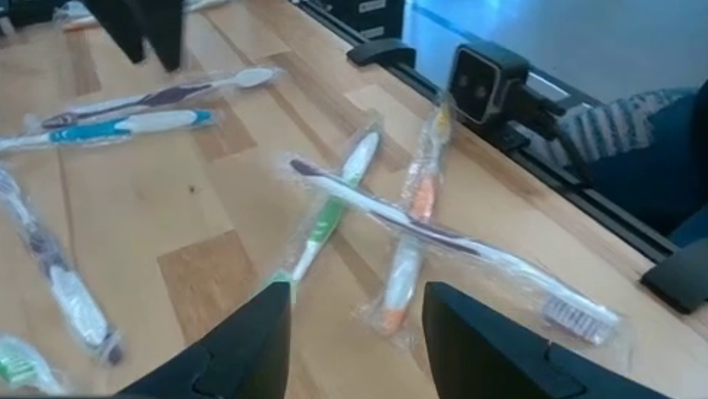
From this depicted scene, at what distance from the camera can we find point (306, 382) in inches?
7.86

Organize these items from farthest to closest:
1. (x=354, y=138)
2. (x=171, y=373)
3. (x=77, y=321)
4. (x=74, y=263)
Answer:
(x=354, y=138) > (x=74, y=263) > (x=77, y=321) > (x=171, y=373)

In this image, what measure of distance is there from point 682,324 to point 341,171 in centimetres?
19.8

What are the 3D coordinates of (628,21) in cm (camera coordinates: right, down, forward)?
(149.6, -97.2, 270.0)

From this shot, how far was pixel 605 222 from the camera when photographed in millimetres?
277

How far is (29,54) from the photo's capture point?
46.3cm

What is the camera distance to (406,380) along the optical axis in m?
0.201

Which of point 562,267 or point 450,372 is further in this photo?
point 562,267

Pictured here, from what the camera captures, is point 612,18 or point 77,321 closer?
point 77,321

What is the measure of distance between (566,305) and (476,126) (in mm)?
158

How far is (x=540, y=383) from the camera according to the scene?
63 mm

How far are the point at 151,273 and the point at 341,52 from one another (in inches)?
11.45

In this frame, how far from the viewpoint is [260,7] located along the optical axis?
0.549m

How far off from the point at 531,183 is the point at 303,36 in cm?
28.8

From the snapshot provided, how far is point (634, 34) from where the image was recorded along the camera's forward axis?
256.6cm

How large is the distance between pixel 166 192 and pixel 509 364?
0.271m

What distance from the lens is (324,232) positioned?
0.265 m

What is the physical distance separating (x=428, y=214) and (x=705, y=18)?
3221mm

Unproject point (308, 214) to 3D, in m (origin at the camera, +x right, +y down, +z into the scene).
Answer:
(-0.028, 0.009, 0.282)

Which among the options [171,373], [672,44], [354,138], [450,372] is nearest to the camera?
[171,373]

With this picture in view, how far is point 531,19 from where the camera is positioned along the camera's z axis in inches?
108.17

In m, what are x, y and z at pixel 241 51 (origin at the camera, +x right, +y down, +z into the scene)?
(-0.111, -0.144, 0.459)

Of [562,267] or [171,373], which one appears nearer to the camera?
[171,373]
